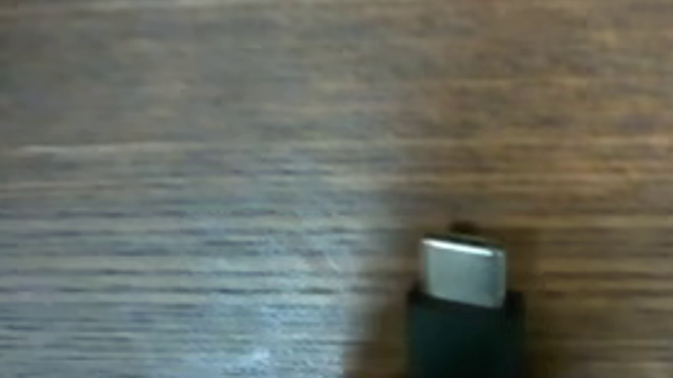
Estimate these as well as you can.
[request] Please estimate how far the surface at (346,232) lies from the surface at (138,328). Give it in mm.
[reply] 29 millimetres
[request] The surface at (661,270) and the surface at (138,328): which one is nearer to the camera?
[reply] the surface at (661,270)
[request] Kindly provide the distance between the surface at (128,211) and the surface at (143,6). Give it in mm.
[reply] 23 millimetres
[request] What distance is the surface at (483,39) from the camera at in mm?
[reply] 76 millimetres
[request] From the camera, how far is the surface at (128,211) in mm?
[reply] 95 millimetres
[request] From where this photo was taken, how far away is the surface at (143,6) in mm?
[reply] 84 millimetres
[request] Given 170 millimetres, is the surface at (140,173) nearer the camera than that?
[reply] yep
